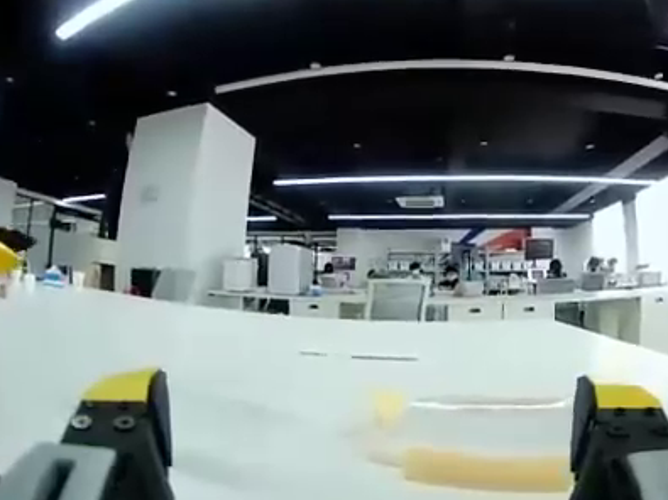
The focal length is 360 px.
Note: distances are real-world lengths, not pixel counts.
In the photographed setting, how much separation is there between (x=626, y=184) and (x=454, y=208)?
3078 mm

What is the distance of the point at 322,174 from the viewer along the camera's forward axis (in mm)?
5237

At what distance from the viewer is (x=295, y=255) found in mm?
2810

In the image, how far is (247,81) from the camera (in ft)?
9.71

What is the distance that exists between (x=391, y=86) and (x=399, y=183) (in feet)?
6.92

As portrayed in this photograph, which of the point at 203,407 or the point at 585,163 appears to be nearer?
the point at 203,407

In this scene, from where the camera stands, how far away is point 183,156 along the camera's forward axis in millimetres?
3165

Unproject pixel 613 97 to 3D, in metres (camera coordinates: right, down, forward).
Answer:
(2.703, -1.479, 2.460)

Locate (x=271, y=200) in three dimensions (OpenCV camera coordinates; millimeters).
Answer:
(-977, -764, 5464)

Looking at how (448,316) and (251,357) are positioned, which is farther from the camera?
(448,316)

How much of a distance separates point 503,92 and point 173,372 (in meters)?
3.38

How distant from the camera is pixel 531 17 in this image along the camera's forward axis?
1.88 meters

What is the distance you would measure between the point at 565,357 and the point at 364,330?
567mm

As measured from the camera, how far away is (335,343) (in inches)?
30.32

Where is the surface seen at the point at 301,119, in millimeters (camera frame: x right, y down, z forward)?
(-368, -1415, 3693)

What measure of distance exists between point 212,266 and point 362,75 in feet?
7.39

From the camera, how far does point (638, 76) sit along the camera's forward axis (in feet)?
6.40

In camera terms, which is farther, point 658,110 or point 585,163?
point 585,163

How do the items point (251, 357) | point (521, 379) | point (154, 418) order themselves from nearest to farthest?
1. point (154, 418)
2. point (521, 379)
3. point (251, 357)

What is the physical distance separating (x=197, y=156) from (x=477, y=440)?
336.2 cm

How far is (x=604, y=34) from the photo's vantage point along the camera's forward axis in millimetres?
1782

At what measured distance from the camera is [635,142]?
320.0cm

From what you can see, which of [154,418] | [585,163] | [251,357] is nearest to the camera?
[154,418]
